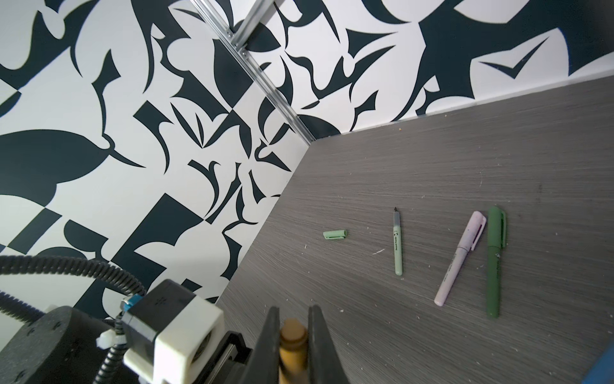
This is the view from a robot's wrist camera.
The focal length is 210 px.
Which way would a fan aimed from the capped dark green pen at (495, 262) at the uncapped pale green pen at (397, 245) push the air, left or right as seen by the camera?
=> Left
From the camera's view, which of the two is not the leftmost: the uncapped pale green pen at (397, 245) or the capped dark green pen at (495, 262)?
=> The capped dark green pen
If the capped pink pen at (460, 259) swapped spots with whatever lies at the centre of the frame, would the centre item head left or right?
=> Right
